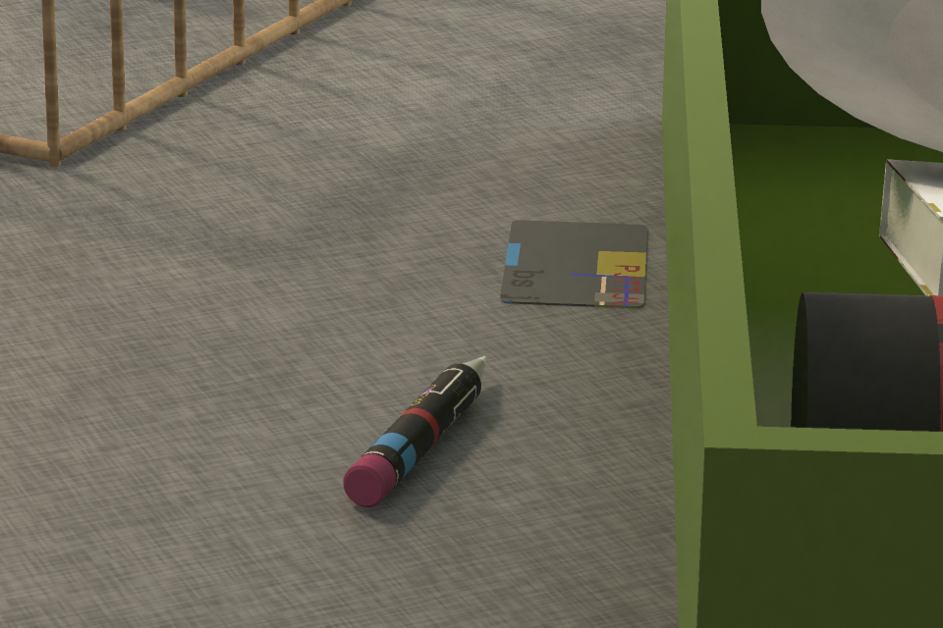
Out of the card near [575, 264] and the spot at [417, 447], which one is the farther away?
card near [575, 264]
Out of the spot at [733, 46] and the spot at [804, 419], which one is the farther away?
spot at [733, 46]
Out of the spot at [609, 254] and the marker near [414, 433], which one is the farther away?
spot at [609, 254]
Out of the spot at [702, 541] and the spot at [848, 310], which one is the farther away?
spot at [848, 310]
